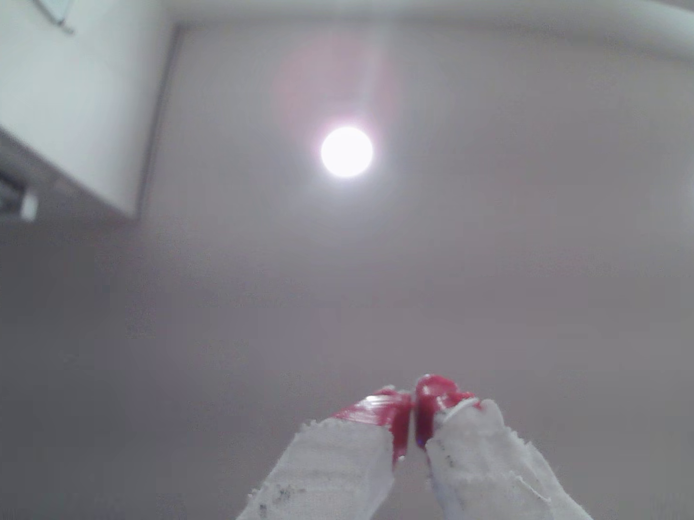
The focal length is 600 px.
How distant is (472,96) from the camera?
87.7 centimetres

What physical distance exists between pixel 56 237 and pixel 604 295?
895 millimetres

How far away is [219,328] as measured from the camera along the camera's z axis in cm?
86.2

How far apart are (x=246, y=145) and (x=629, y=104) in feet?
2.06

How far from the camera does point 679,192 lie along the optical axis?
32.45 inches

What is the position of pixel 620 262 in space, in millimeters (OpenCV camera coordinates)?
(410, 2, 818)

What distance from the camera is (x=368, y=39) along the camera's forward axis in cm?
90.6

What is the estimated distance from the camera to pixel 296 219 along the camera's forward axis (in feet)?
2.87

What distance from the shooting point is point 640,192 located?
83.1 cm

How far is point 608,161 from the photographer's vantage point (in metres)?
0.84

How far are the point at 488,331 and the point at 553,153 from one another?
289 mm

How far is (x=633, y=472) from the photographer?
30.14 inches

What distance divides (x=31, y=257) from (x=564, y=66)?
3.174 feet

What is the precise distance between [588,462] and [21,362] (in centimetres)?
95.4

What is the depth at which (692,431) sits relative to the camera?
76.4cm

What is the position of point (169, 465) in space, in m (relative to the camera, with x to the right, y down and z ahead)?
(-0.277, 0.318, 0.839)

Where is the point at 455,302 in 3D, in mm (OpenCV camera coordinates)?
(152, 60, 833)

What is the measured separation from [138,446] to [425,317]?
49.1 cm
